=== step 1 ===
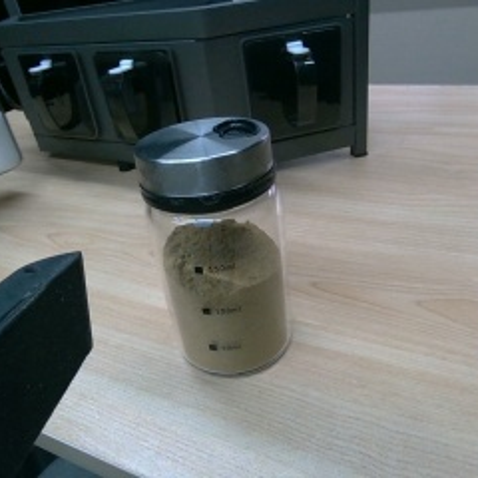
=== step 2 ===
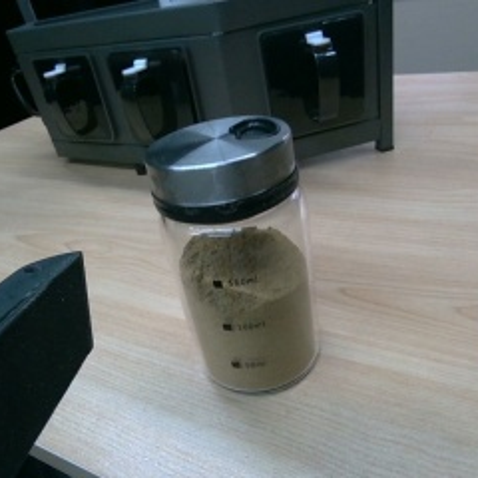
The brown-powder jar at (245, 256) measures 50 millimetres across.
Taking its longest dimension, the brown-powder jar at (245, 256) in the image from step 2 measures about 112 millimetres.
